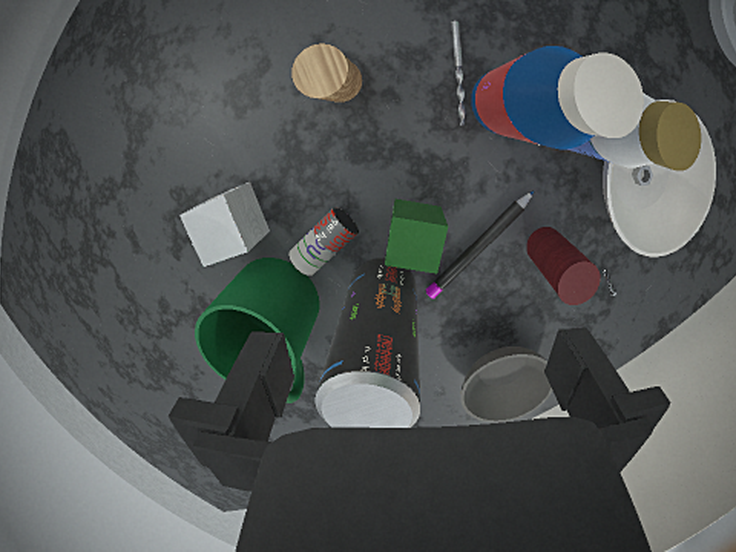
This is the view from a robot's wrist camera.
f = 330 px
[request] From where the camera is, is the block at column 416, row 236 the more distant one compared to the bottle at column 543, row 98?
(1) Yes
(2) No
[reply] 1
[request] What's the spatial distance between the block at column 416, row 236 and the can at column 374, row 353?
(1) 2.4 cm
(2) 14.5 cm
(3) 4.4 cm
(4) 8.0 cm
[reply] 4
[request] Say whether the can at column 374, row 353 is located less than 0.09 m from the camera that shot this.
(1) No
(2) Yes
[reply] 1
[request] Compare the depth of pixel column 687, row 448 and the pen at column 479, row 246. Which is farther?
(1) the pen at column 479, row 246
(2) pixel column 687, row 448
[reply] 2
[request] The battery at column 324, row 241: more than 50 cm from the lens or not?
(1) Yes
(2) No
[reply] 2
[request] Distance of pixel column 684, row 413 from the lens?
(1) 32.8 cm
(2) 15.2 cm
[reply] 1
